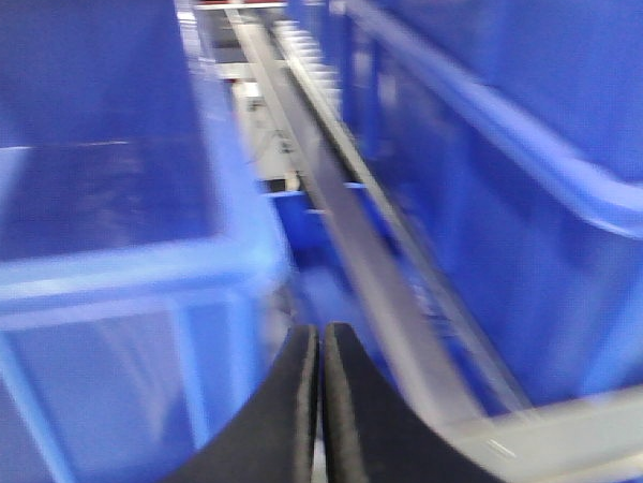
Tell me the distance from the camera to the spot at pixel (522, 281). (in cm) -> 32.9 cm
What's the range from the camera to the spot at pixel (526, 357)? (in cm) -> 34.1 cm
what is distance of the spot at pixel (364, 78) to the camera
(in cm) -> 58.4 cm
At what distance from the camera does the spot at pixel (489, 321) appear? (in cm) -> 38.1 cm
Measure how far the spot at pixel (437, 480) and the spot at pixel (522, 281) are from each other. (in cm) -> 28.8 cm
Nearer to camera: the spot at pixel (437, 480), or the spot at pixel (567, 325)? -> The spot at pixel (437, 480)
the spot at pixel (130, 98) further than 100 cm from cam -> No
What's the length of the vector from the spot at pixel (489, 321) to the spot at pixel (567, 325)? (in cm) -> 8.5 cm
